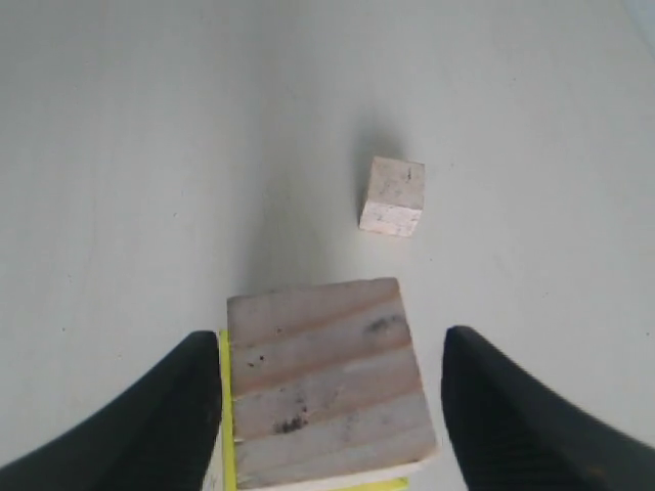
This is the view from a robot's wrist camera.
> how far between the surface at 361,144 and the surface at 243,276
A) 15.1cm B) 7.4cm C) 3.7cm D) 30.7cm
A) 15.1cm
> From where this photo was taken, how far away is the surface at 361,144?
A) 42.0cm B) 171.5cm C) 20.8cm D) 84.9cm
A) 42.0cm
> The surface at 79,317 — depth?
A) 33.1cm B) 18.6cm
A) 33.1cm
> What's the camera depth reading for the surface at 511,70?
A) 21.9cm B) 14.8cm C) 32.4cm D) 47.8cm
D) 47.8cm
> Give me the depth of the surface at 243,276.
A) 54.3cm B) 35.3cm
B) 35.3cm
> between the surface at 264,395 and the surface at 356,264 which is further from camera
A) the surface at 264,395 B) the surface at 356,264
B) the surface at 356,264
